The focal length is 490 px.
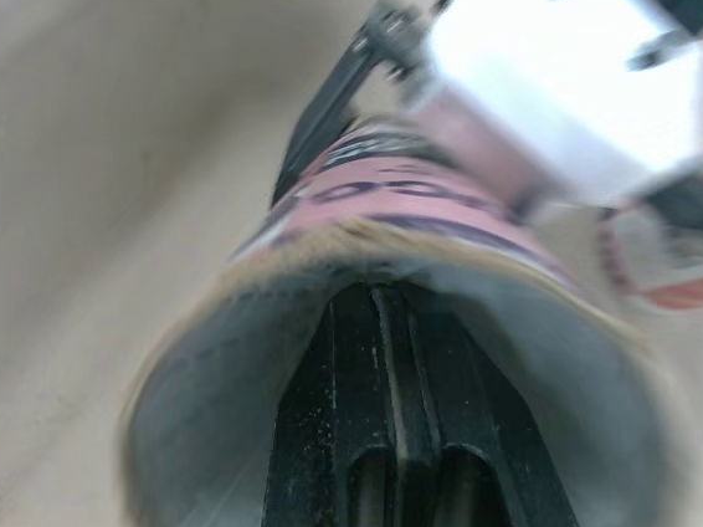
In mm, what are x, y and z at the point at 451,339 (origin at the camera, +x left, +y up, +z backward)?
(-15, -11, -72)

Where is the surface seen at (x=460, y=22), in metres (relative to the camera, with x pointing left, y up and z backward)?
(-0.017, 0.038, -0.076)

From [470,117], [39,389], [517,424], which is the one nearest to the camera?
[517,424]

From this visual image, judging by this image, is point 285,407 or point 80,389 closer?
point 285,407

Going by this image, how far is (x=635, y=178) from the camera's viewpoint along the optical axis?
8.0 centimetres

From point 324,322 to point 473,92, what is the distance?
0.045 m

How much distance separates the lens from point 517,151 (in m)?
0.084

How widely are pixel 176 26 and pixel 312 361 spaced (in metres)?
0.189

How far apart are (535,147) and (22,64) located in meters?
0.193

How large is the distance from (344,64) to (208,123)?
0.268 ft

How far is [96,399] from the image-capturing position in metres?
0.163

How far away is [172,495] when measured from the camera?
0.243 feet

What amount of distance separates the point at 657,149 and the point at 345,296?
56 mm

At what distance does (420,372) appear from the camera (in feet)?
0.219

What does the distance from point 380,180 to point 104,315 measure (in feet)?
0.430

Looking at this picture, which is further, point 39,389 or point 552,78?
point 39,389

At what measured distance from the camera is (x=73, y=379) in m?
0.162

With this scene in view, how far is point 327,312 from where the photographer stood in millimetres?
77

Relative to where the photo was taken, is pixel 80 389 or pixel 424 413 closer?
pixel 424 413

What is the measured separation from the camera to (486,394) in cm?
6.4

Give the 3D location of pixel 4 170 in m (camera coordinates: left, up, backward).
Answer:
(0.125, 0.033, -0.169)

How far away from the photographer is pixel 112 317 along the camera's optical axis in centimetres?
17.0

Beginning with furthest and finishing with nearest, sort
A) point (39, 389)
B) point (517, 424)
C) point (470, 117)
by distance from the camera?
point (39, 389) > point (470, 117) > point (517, 424)
